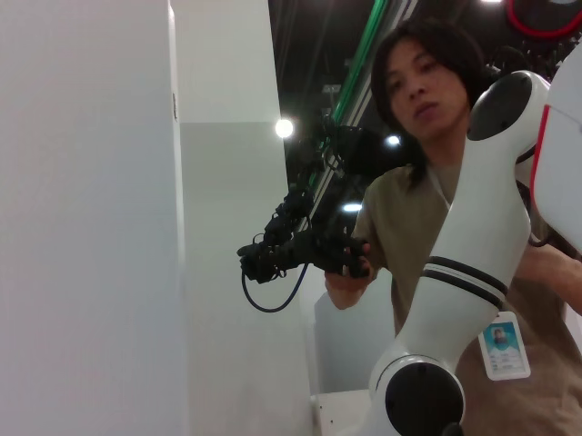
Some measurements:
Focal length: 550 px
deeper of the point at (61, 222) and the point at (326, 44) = The point at (326, 44).
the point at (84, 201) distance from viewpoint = 78 cm.
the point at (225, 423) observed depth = 163 cm.
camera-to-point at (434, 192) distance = 111 cm.
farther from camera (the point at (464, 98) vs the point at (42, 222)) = The point at (464, 98).
